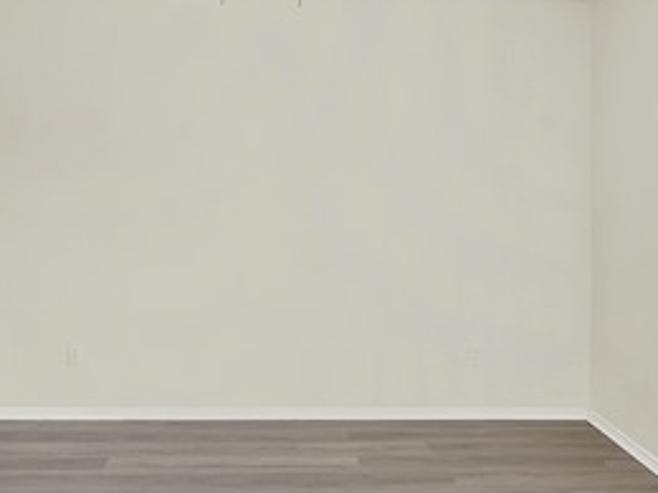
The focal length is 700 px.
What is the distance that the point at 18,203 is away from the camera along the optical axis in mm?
4204

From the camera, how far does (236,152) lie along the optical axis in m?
4.25

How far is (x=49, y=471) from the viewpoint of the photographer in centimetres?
356

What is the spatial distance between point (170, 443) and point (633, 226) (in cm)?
281

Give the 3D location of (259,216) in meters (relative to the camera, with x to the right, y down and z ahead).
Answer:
(-0.43, -0.20, 4.29)

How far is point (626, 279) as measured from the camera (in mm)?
3929

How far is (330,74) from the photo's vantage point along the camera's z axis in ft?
13.9

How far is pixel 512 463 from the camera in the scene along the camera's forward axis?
3.71 metres

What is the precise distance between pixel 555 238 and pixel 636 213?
649 mm

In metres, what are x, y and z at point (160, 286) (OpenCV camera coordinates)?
(-1.04, 0.24, 4.30)

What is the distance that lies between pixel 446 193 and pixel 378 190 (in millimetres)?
425

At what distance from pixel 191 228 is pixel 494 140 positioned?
1.95 metres

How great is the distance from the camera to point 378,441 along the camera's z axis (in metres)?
4.04

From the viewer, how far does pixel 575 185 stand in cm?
433

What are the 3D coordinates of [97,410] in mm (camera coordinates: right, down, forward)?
(-1422, 994, 4331)

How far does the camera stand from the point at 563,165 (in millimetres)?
4316

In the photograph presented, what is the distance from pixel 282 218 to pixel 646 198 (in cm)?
206

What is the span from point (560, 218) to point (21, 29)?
3501 millimetres
